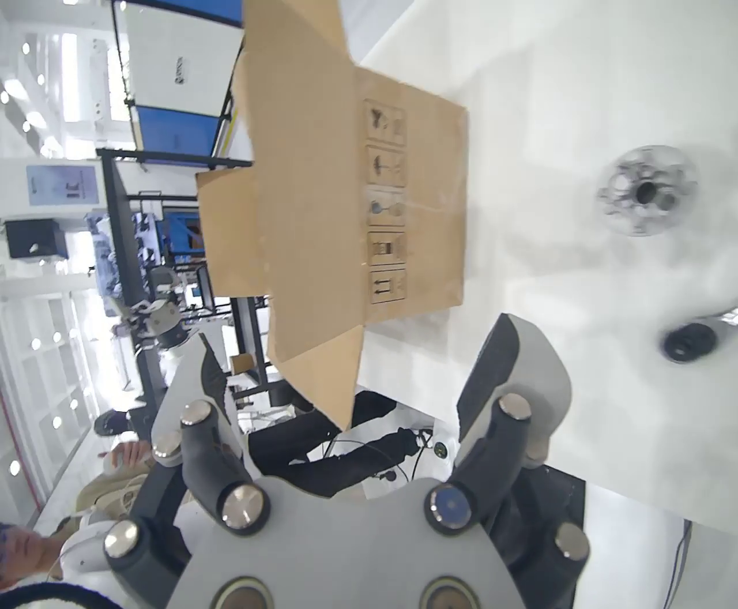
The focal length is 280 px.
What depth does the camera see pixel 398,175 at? It's 0.276 m away.
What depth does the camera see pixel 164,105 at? It's 2.630 m away.
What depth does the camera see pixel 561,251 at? It's 0.269 m away.
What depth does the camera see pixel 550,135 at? It's 0.257 m away.
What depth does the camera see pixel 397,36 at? It's 0.387 m away.
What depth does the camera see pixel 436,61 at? It's 0.343 m away.
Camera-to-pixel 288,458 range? It's about 0.994 m away.
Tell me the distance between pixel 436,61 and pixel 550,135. roughly 0.196 m
